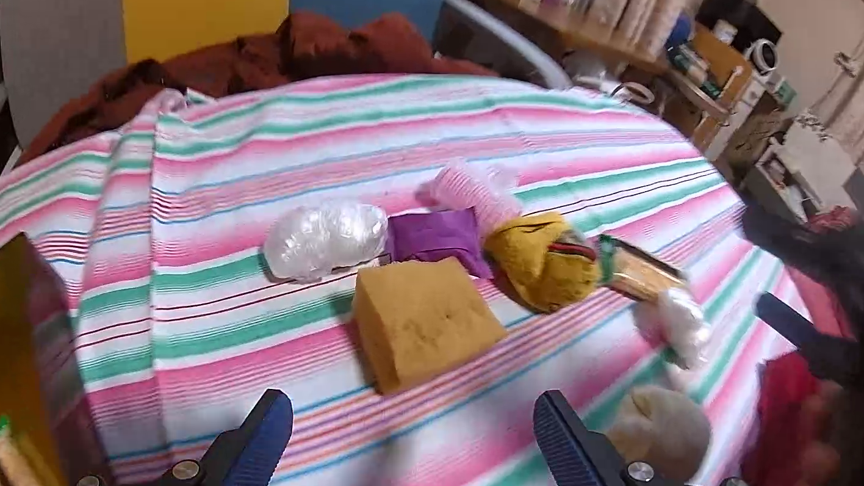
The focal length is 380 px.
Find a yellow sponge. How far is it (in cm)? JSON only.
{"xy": [421, 316], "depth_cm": 18.6}
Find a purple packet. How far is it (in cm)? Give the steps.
Location: (435, 236)
Edge pixels: (389, 251), (479, 242)
Span in pixels = √((479 − 389)² + (251 − 242)²) = 90 px
Actual span ≈ 5.6 cm
Depth = focal length × actual span / span in pixels = 380 × 5.6 / 90 = 23.6 cm
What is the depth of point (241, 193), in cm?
24.7
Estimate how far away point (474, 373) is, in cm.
20.9
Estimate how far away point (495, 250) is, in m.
0.243
